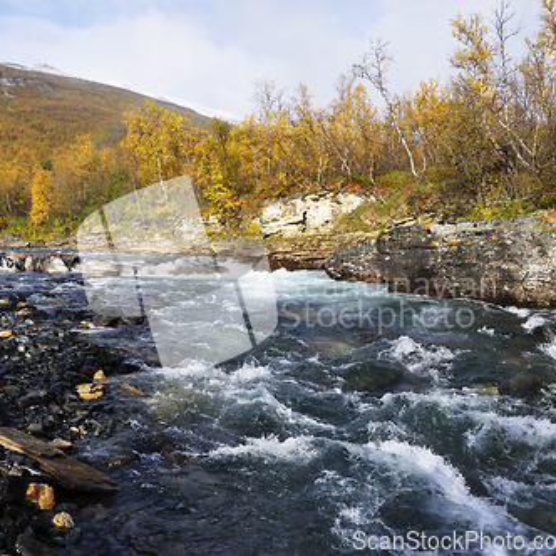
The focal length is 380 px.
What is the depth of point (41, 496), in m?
3.629
